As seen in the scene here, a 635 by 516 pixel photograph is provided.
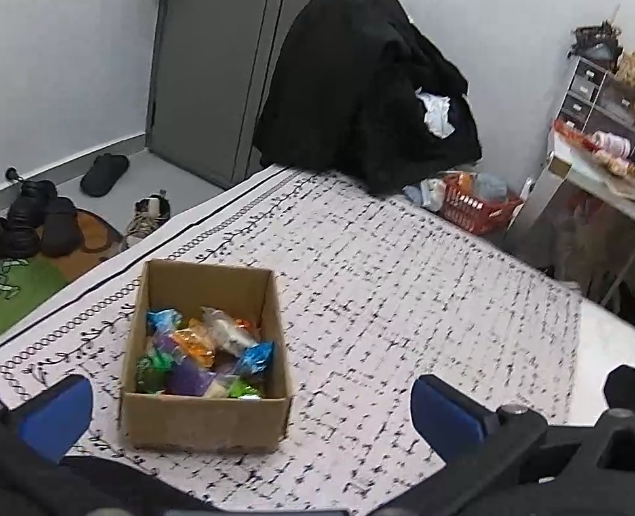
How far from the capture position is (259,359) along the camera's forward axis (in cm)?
49.9

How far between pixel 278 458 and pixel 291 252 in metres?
0.366

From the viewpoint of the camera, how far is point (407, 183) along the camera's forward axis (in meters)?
1.024

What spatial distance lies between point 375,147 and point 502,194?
0.330m

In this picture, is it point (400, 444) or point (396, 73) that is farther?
point (396, 73)

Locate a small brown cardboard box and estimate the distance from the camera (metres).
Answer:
[206, 418], 0.417 metres

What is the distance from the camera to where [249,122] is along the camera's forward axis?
164.0 cm

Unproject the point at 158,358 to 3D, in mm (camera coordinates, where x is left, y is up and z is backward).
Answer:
(161, -103, -473)

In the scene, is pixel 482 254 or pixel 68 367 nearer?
pixel 68 367

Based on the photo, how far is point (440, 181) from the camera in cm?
106.6

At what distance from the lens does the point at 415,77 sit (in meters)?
1.000

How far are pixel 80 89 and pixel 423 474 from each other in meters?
1.568

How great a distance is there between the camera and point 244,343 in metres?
0.527

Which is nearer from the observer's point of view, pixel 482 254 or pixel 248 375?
pixel 248 375

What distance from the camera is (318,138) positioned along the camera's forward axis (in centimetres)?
94.2

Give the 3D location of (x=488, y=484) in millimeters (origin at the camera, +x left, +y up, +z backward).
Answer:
(-30, -37, -72)

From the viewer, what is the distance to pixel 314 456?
48.3 centimetres

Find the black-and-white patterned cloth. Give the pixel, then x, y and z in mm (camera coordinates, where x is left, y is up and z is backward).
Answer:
(422, 297), at (-164, -62, -750)

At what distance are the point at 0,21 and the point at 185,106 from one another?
794 mm
